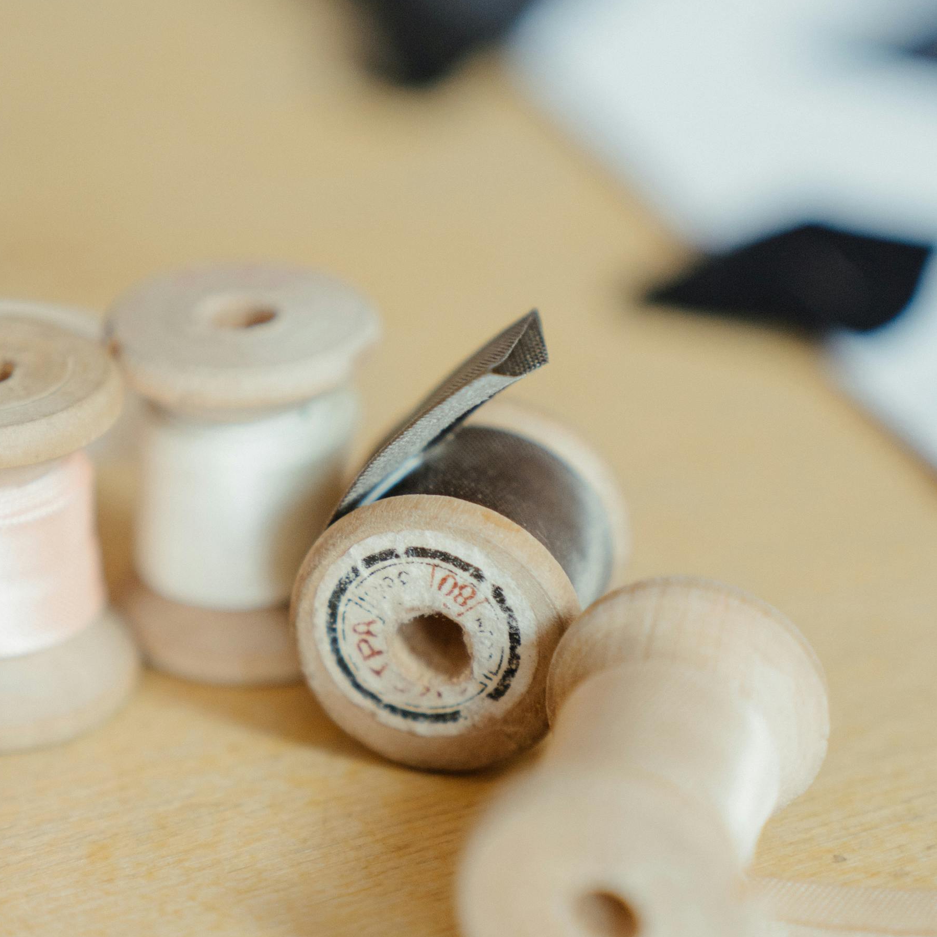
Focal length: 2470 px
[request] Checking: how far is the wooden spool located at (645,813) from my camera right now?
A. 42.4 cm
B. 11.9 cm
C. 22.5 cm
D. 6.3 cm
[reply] C
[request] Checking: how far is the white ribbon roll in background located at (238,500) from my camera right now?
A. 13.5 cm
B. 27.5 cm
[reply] B
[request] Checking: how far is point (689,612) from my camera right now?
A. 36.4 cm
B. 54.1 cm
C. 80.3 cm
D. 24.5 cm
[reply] D
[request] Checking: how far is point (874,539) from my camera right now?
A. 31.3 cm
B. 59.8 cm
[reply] A
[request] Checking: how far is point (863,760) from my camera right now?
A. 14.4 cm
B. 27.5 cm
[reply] B
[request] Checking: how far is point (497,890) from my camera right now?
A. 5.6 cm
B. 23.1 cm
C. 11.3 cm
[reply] B
